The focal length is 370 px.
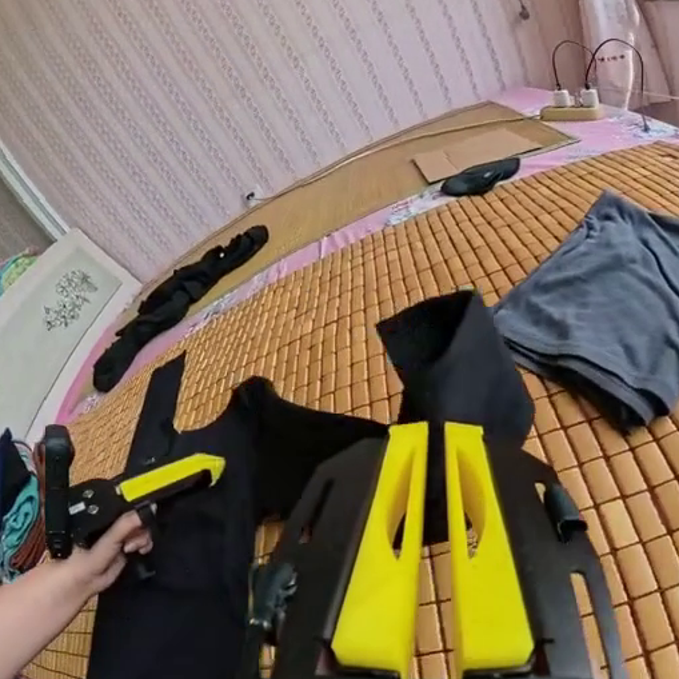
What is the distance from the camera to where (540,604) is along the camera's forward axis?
48mm

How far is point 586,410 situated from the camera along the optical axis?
29.7 cm

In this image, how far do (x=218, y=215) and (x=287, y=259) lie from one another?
1158mm

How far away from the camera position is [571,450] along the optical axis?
0.28 meters

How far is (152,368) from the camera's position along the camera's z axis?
1029 millimetres

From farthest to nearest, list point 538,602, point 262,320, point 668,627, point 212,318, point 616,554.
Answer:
1. point 212,318
2. point 262,320
3. point 616,554
4. point 668,627
5. point 538,602

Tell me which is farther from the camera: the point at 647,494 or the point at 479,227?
the point at 479,227

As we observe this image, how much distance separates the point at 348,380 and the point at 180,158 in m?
1.80

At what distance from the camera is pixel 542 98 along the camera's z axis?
1.18 m

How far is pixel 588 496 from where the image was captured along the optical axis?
0.24 meters

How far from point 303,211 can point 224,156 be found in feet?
2.67

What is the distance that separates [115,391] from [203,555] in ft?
3.01

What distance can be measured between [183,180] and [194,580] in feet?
6.34

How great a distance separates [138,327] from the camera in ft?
4.06

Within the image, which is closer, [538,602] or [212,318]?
[538,602]

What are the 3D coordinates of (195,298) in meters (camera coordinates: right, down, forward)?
(-0.475, -0.146, 1.227)

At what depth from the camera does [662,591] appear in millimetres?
156

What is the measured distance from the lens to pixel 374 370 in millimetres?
506

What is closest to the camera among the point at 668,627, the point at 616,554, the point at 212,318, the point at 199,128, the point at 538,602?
the point at 538,602

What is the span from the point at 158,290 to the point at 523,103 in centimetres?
151.7

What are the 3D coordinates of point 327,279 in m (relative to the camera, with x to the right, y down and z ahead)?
(-0.027, -0.124, 0.790)

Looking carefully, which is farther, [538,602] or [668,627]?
[668,627]

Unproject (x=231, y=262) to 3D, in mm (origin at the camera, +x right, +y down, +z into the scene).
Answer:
(-359, -259, 1242)
